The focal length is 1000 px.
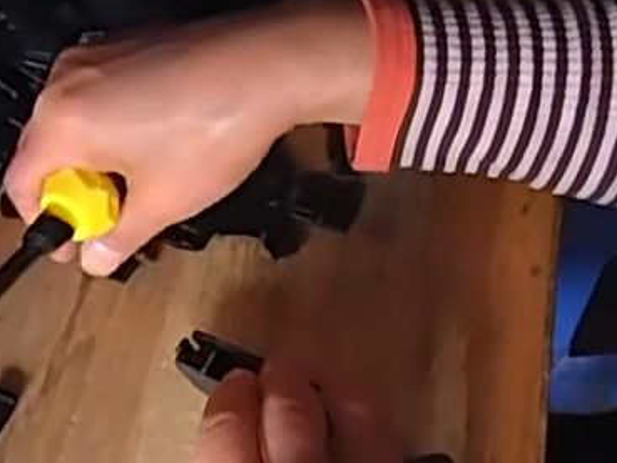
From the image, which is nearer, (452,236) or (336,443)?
(336,443)

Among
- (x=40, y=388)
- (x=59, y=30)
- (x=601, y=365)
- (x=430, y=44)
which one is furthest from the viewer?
(x=601, y=365)

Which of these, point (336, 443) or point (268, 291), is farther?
point (268, 291)

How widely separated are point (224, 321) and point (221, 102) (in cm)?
9.6

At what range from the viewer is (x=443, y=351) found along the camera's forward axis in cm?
36.3

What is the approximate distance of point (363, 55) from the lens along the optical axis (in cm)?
31.1

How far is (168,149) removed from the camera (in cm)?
32.4

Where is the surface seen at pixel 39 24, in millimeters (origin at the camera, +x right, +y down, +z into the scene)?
(-116, -89, 426)

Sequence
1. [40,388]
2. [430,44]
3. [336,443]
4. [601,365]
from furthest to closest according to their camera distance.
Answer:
[601,365]
[40,388]
[430,44]
[336,443]

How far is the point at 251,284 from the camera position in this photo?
1.255 feet

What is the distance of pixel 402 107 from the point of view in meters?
0.332

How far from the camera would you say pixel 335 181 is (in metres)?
0.399

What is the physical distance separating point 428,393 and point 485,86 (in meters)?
0.111

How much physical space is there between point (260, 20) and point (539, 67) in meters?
0.093

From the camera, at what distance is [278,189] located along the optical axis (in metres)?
0.397

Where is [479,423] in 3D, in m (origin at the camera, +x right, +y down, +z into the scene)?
(0.060, 0.067, 0.352)

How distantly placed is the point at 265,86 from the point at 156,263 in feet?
0.338

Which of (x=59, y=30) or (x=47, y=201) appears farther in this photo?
(x=59, y=30)

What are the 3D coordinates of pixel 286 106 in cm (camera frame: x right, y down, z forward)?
(-0.7, -4.0, 31.8)

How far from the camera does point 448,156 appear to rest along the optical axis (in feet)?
1.171

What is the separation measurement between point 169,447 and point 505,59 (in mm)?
177

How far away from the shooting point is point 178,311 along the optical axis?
379 mm

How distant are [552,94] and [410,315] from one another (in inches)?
3.82
